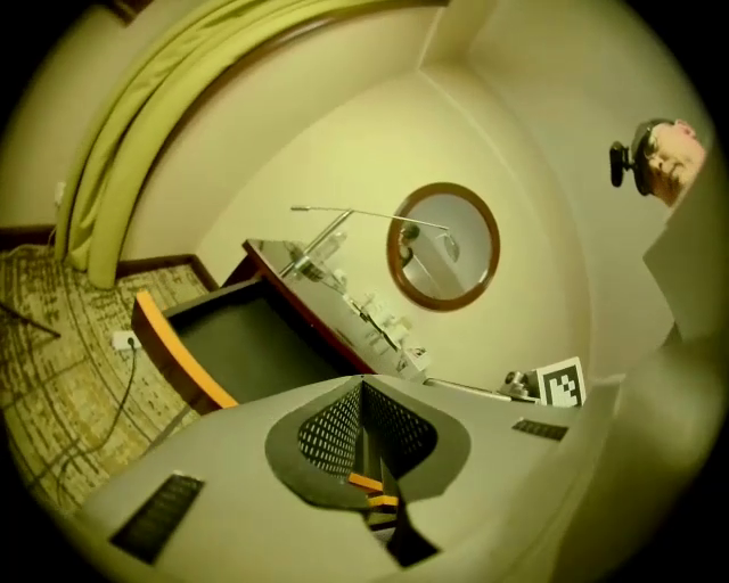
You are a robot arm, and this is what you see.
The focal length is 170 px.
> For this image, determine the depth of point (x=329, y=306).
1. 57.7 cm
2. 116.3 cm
1.
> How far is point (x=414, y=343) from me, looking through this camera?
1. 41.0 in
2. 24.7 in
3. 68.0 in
1.
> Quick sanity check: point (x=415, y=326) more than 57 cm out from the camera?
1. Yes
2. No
1.
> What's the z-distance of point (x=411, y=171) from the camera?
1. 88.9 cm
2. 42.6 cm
1.
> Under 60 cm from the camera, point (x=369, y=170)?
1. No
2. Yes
1.
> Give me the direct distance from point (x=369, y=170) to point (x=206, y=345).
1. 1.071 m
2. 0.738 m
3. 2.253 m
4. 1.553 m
1.
